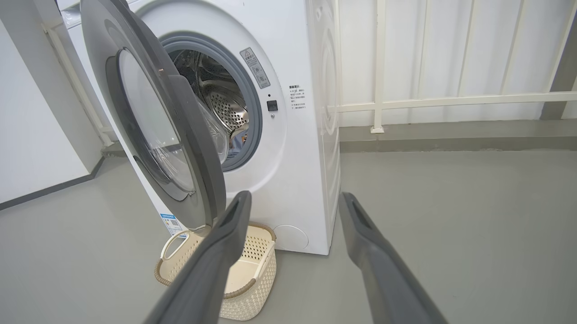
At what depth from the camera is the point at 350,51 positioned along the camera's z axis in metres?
1.059

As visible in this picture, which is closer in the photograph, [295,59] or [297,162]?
[295,59]

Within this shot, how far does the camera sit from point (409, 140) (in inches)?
42.86

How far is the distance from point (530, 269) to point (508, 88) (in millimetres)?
881

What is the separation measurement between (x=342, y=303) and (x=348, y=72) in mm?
998

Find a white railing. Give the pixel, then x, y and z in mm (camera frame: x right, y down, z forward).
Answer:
(450, 99), at (772, -296, 1036)

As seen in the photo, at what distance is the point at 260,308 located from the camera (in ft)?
1.626

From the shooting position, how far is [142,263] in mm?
712

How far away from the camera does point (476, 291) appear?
474 mm

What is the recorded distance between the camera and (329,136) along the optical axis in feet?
1.926

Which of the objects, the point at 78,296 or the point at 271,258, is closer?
the point at 271,258

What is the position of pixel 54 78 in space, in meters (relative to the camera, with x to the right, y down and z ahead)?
(-1.404, -0.497, 1.248)

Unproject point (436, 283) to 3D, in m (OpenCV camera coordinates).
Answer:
(0.347, 0.287, 0.507)

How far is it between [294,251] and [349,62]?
91.4cm

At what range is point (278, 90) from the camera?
0.437 metres

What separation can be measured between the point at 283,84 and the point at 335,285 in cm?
48.6

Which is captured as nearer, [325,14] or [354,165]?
[325,14]

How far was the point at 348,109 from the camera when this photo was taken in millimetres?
1138
